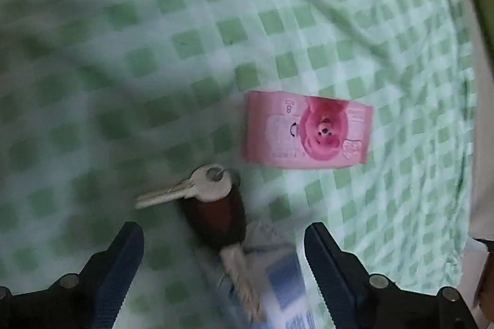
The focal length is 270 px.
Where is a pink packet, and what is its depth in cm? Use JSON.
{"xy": [293, 131], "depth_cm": 14.4}
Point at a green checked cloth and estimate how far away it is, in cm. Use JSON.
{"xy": [119, 26], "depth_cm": 12.1}
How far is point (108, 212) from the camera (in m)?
0.136
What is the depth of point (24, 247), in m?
0.122
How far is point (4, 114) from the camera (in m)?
0.109
